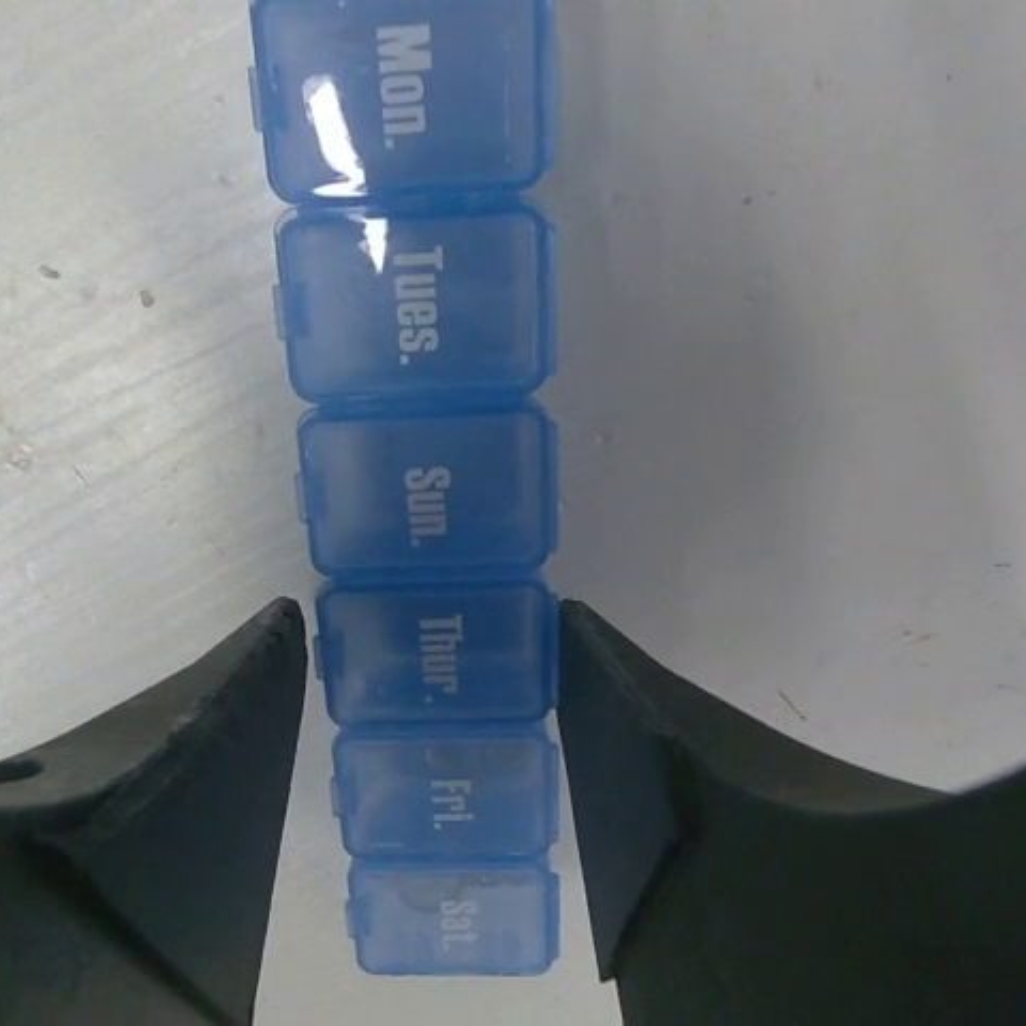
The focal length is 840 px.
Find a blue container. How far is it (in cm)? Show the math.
Position in the image: (383, 97)
Opposite edges: (255, 101), (550, 101)
Apparent size = 550 − 255 = 295 px
Actual size ≈ 4.1 cm
Depth = focal length × actual size ÷ apparent size = 840 × 4.1 ÷ 295 = 11.7 cm
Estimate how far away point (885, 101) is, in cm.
12.9
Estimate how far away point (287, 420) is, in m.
0.149
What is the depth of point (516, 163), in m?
0.114
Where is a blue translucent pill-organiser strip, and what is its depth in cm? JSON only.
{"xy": [469, 791], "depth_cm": 14.4}
